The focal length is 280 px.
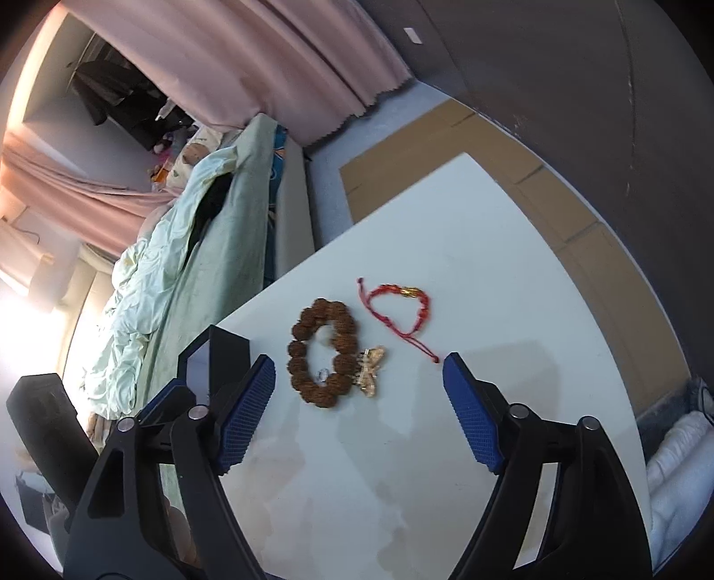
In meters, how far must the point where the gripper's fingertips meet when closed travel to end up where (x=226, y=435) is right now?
0.075

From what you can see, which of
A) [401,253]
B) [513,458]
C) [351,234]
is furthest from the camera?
[351,234]

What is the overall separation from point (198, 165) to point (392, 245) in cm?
83.1

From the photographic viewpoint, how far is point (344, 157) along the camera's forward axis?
53.05 inches

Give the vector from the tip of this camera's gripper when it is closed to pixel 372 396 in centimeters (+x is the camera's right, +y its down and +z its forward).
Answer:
(1.1, 5.2, 7.7)

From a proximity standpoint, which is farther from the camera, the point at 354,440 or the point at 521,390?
the point at 354,440

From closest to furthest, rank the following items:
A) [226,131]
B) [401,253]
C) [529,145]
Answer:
[401,253]
[529,145]
[226,131]

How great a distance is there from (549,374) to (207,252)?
2.373 ft

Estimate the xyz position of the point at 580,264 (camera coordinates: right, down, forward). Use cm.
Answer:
(54.3, -5.2, 50.4)

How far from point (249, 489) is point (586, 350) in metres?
0.345

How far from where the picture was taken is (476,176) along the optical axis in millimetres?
229

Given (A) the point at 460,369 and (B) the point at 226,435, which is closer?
(B) the point at 226,435

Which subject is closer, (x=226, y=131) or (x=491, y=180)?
(x=491, y=180)

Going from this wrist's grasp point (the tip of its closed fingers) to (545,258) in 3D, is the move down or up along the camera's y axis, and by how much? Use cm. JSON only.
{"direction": "up", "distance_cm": 5.6}

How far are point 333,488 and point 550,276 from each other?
237 millimetres

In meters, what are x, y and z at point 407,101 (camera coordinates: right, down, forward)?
(0.277, -1.025, 1.267)

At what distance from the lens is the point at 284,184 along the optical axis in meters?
1.017

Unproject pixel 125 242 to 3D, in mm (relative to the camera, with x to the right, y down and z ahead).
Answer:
(-1969, -369, 1683)

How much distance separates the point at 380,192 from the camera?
3.433ft

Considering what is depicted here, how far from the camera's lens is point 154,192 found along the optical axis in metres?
1.512

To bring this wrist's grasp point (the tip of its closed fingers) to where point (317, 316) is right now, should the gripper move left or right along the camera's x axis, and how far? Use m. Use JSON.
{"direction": "left", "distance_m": 0.039}

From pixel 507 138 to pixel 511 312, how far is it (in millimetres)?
916

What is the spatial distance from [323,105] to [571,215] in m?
1.394

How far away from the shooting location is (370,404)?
0.672 feet

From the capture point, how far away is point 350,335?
233mm

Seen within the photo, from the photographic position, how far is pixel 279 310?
32.6 centimetres

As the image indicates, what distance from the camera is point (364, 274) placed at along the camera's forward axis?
26.7 centimetres
